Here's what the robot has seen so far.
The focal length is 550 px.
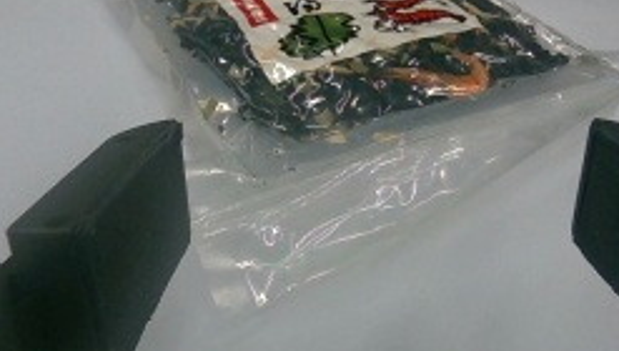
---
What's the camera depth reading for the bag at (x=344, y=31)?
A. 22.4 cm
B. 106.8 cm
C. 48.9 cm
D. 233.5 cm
A.

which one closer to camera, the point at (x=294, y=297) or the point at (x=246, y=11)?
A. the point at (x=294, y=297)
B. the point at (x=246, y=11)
A.

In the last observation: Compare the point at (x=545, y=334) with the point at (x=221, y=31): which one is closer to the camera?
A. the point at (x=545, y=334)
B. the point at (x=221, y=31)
A.

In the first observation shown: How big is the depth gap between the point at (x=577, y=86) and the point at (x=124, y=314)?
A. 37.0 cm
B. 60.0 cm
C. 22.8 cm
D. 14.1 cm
D.

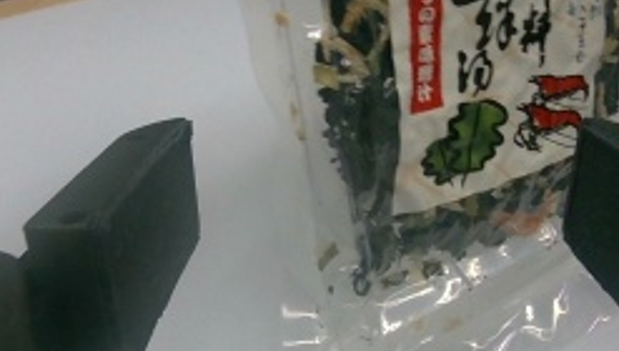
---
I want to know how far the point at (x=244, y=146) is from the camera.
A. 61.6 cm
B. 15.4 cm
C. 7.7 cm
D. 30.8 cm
D.

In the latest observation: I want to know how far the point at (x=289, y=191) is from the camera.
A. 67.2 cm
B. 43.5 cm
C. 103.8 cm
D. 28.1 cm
D.

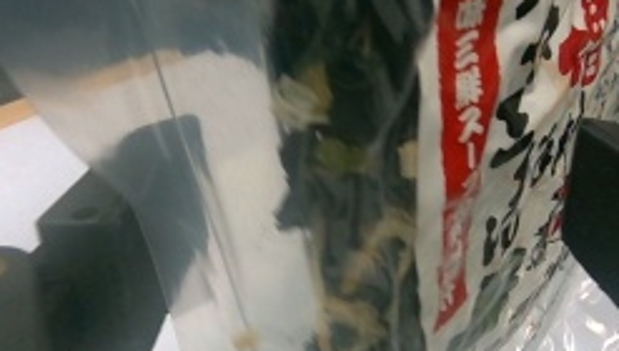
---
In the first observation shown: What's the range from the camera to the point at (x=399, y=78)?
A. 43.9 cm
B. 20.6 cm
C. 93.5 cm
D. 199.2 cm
B.

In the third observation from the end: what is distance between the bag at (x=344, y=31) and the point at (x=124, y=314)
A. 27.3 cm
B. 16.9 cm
B.

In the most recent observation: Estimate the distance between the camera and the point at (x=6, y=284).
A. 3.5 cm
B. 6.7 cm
B.

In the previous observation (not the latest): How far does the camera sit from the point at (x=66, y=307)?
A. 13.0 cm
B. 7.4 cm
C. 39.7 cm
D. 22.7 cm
B.

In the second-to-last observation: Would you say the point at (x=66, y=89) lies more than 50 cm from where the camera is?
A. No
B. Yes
A.

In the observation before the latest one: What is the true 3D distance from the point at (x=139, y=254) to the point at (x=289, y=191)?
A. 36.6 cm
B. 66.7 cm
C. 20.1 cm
C.

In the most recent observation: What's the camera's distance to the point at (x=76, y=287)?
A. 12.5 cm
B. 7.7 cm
B.

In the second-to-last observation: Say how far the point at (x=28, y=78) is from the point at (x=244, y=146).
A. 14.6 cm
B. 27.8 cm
A.

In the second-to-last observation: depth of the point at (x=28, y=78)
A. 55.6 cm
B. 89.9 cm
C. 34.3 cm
C.

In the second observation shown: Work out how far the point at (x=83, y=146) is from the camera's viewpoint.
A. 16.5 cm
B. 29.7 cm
B.

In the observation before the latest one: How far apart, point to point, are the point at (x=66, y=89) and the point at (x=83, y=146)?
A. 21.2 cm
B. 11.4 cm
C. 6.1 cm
C.

